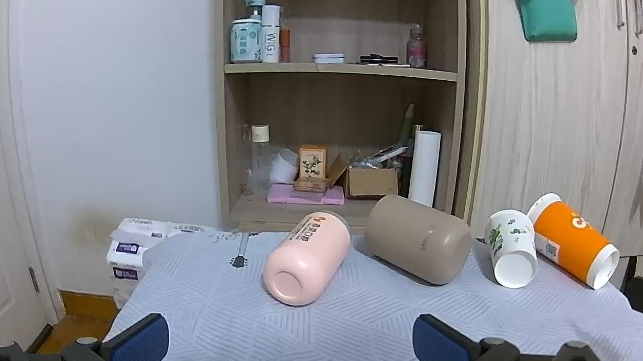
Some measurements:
<question>Ignore everything else; how wide is the pink cup near (x=308, y=258)? Give it in cm.</question>
<answer>5.9</answer>
<question>Give me the range from the camera to the taupe cup near (x=420, y=240). Give it in cm.</question>
<answer>36.9</answer>
<question>The pale patterned tablecloth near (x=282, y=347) or the orange cup near (x=572, y=240), farther from camera?</question>
<answer>orange cup</answer>
<question>What's the distance between the orange cup near (x=572, y=240) and the pink cup near (x=308, y=258)? Give it in cm.</question>
<answer>34.4</answer>
